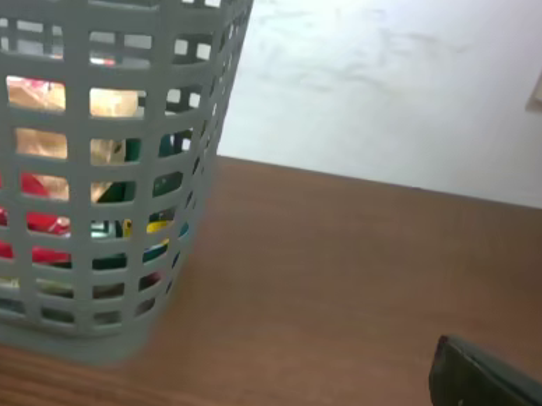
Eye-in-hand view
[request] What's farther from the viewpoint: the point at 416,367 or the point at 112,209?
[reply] the point at 416,367
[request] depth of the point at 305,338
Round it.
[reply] 36 centimetres
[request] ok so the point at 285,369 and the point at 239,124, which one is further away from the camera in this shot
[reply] the point at 239,124
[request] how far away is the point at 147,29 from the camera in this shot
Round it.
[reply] 17 centimetres
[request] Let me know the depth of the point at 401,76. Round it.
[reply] 59 centimetres
